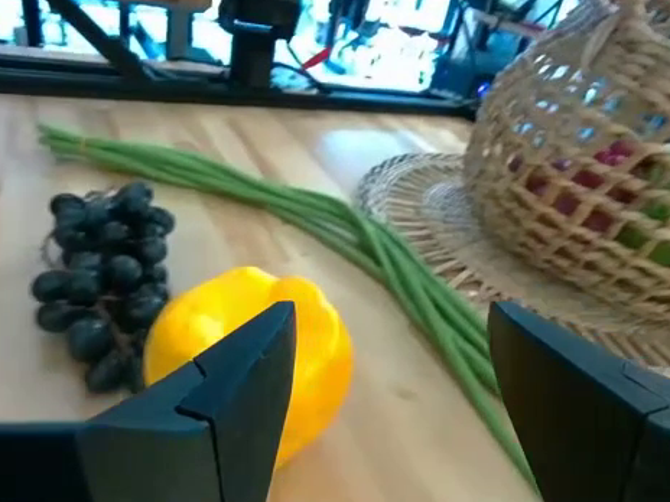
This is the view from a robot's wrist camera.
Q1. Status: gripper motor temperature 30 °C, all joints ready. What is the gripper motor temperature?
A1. The gripper motor temperature is 30 °C.

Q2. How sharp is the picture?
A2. The picture is somewhat soft and blurry.

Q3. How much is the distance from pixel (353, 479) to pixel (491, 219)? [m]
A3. roughly 0.253 meters

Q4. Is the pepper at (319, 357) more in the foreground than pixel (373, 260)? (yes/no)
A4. Yes

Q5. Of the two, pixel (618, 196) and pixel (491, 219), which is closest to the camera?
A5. It's pixel (618, 196).

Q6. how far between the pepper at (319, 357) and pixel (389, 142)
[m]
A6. They're about 0.476 meters apart.

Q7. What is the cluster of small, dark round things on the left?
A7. It is a bunch of dark grapes.

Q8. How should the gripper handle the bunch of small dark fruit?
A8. Gently, with a light grip.

